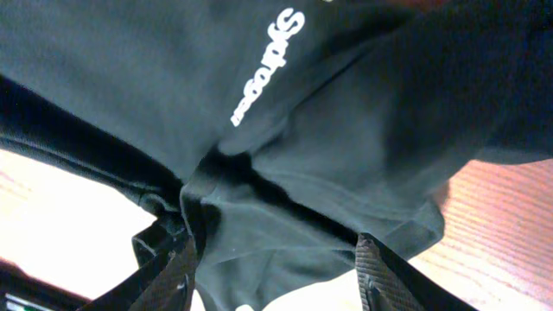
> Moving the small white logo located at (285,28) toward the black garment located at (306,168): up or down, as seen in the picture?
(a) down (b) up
a
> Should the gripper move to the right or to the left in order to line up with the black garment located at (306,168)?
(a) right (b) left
a
